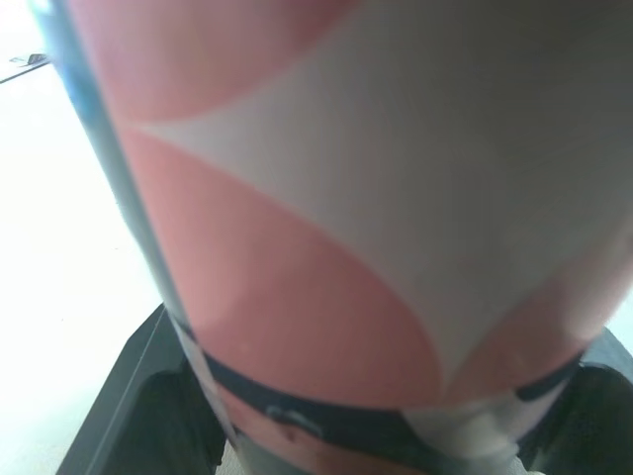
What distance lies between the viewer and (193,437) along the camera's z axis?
6.7 cm

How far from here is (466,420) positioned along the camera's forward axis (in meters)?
0.061

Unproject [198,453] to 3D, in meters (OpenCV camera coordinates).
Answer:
(-0.021, 0.039, 0.069)

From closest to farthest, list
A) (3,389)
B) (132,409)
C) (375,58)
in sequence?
(375,58)
(132,409)
(3,389)

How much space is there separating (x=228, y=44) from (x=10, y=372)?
0.434 ft

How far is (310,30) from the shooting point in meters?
0.037

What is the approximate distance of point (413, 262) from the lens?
48 mm

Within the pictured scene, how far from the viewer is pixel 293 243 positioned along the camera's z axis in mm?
48

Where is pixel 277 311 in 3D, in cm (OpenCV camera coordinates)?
(-0.6, 1.0, 5.3)

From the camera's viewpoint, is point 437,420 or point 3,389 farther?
point 3,389

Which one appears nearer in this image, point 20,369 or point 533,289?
point 533,289

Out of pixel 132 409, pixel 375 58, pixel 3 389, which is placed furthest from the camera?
pixel 3 389

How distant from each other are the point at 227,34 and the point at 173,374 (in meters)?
0.051

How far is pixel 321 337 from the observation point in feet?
0.177

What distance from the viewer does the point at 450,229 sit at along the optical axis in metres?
0.045

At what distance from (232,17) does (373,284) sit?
33mm

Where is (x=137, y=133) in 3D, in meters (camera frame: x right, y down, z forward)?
(-0.022, -0.013, 0.047)

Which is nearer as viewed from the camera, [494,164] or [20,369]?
[494,164]

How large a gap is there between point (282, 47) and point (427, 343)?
0.041 metres

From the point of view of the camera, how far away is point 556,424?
0.066 m

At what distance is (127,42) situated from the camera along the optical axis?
0.042m

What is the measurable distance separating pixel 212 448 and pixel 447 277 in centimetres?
5.5
